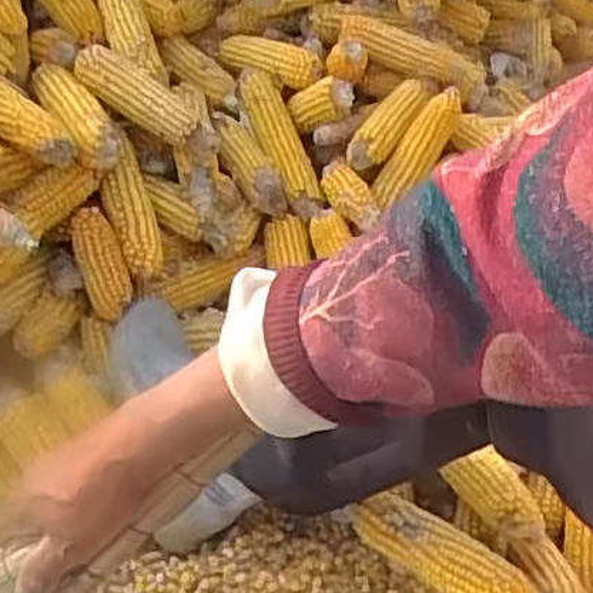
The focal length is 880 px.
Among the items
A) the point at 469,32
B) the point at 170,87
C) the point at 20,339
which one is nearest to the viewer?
the point at 20,339

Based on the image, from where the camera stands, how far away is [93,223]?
83.9 centimetres

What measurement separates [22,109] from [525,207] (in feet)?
1.922

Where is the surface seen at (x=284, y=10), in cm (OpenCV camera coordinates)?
(-1.3, -32.0, 98.4)

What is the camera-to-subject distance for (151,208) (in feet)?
2.845

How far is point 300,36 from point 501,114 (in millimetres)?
255

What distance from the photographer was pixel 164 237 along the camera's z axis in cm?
90.3

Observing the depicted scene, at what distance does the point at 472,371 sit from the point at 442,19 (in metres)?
0.732

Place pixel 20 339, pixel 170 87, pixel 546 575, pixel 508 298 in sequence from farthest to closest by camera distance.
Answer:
pixel 170 87, pixel 20 339, pixel 546 575, pixel 508 298

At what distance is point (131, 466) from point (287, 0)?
2.155 feet

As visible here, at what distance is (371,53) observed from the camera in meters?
0.973

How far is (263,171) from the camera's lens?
3.062 feet

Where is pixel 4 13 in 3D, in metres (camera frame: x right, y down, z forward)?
(-0.275, -0.268, 0.839)

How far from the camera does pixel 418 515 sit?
748mm

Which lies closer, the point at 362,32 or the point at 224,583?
the point at 224,583

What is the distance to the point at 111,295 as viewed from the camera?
0.836 m

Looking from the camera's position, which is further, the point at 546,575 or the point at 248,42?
the point at 248,42

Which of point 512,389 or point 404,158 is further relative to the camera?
point 404,158

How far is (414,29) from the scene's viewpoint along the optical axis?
1.009 metres

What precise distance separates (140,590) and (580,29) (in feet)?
3.034

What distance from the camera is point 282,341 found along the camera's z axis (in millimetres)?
422

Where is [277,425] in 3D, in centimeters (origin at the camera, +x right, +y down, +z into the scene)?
(-0.9, 6.4, 44.1)

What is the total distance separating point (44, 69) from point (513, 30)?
587 millimetres
